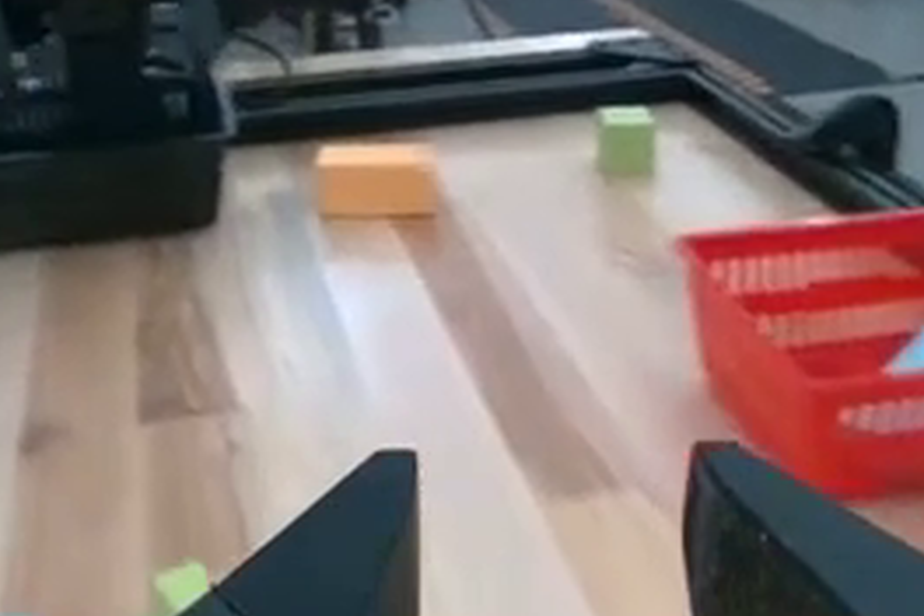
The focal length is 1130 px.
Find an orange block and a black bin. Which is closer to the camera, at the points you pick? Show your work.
Orange block: at (372, 176), depth ≈ 58.8 cm
Black bin: at (47, 173), depth ≈ 52.6 cm
Comparison: 52.6 < 58.8
Closer: black bin
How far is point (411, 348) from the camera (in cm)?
47.7
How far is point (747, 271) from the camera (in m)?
0.446
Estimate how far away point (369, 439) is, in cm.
42.1
